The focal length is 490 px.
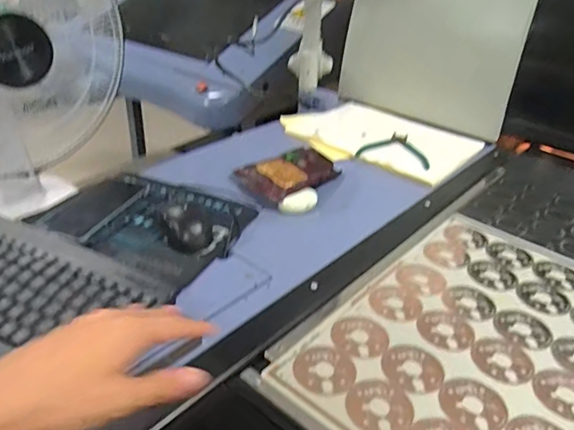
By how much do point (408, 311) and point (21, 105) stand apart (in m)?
0.917

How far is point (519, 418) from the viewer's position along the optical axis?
425 mm

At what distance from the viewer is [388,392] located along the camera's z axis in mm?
443

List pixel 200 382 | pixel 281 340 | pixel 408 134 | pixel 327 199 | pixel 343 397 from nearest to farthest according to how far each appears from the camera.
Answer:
pixel 200 382, pixel 343 397, pixel 281 340, pixel 327 199, pixel 408 134

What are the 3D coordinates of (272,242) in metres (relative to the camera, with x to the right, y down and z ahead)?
(-0.019, 0.036, 0.638)

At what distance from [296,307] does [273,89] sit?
1237mm

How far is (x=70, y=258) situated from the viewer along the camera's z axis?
53.5 centimetres

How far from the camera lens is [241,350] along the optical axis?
476 mm

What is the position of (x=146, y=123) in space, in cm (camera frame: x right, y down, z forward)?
(-68.5, -44.5, 241.2)

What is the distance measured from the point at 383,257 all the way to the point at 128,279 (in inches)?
12.02

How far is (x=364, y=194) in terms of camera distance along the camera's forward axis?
77.5cm

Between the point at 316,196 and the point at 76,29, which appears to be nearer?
the point at 316,196

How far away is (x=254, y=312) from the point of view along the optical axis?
526 mm

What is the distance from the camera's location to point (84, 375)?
304 mm

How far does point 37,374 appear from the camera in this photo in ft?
0.959

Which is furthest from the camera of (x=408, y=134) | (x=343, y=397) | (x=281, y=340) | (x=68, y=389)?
(x=408, y=134)

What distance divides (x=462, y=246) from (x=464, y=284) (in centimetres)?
8.4

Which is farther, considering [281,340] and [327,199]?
[327,199]

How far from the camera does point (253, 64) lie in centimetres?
161.5

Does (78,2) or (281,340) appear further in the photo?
(78,2)

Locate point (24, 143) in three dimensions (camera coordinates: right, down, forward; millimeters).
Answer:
(-548, -150, 1038)

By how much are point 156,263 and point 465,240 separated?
402 mm

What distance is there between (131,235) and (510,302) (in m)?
0.463
